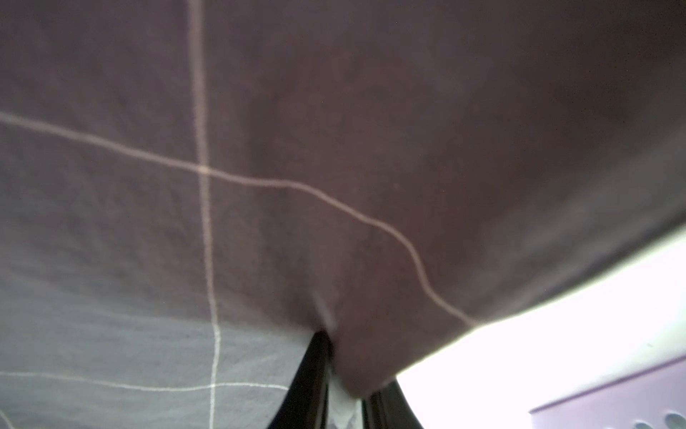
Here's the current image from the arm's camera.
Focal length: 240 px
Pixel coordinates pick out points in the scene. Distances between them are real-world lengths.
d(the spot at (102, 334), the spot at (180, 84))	9.4 cm
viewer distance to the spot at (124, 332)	9.0 cm
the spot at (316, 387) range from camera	6.8 cm
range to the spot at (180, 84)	4.7 cm
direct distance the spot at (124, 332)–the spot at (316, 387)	7.8 cm
